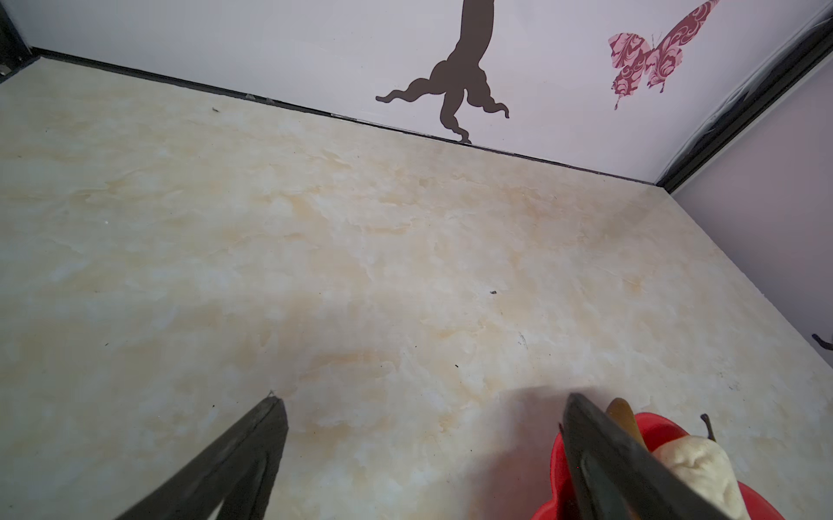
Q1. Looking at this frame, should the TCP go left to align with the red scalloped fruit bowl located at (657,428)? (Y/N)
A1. N

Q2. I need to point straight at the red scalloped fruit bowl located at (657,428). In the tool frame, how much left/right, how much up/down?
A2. Right: 20 cm, down: 15 cm

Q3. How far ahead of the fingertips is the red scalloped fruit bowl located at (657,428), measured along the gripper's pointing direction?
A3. Approximately 9 cm

